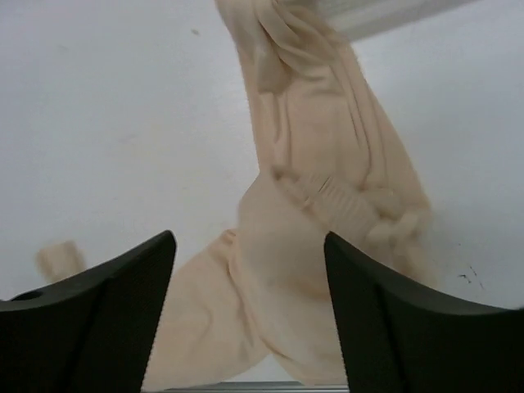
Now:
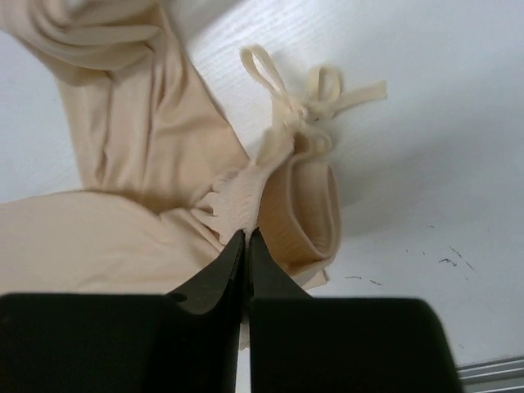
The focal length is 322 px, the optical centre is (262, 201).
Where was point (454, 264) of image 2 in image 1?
[469, 281]
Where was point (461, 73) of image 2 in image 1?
[509, 129]
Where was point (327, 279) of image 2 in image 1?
hidden
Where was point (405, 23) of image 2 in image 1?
[478, 83]
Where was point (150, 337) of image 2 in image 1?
on the gripper
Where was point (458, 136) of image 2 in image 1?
[496, 175]
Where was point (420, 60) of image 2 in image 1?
[481, 112]
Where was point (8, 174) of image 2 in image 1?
[113, 113]
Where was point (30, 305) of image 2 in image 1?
on the gripper
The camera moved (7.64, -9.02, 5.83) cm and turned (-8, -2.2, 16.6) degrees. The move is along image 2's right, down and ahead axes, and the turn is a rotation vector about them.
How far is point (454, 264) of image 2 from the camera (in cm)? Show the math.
Same point in image 1: (469, 281)
Lens distortion: small
Without the rotation = (469, 281) rotated by (8, 2.2, -16.6) degrees = (492, 172)
Parallax in y = 172 - 264 = -92 px
Pixels from centre = 172 - 201 = -29 px
Depth = (focal length × move down - pixels from centre × move ahead) / parallax = (322 × (-9.02) - (-29) × 5.83) / (-92) = (-2904.44 - (-169.07)) / (-92) = -2735.37 / (-92) = 29.7 cm
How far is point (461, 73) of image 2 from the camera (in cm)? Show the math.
Same point in image 1: (509, 129)
Lens distortion: small
Without the rotation = (509, 129) rotated by (8, 2.2, -16.6) degrees = (504, 0)
Parallax in y = 0 - 73 = -73 px
Pixels from centre = 0 - 201 = -201 px
Depth = (focal length × move down - pixels from centre × move ahead) / parallax = (322 × (-9.02) - (-201) × 5.83) / (-73) = (-2904.44 - (-1171.83)) / (-73) = -1732.61 / (-73) = 23.7 cm
